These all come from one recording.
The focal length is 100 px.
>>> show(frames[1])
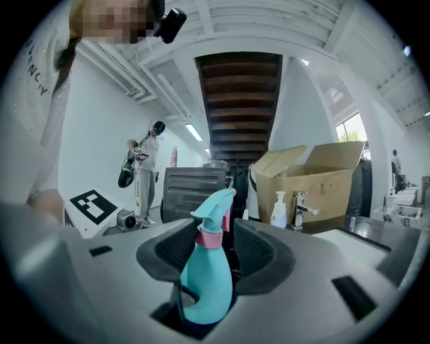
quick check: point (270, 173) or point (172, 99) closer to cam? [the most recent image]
Point (270, 173).
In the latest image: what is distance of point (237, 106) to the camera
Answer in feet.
5.3 ft.
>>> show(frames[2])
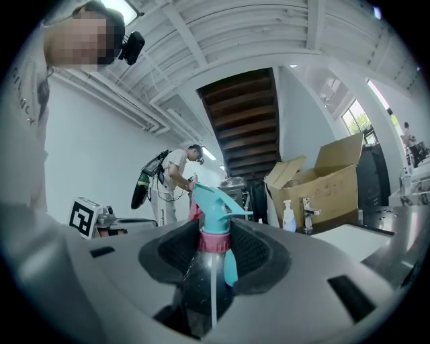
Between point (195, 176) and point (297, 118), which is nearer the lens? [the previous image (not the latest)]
Point (195, 176).
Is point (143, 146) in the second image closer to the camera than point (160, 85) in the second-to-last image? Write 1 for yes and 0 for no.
0
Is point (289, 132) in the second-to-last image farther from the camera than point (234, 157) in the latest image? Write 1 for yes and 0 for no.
0
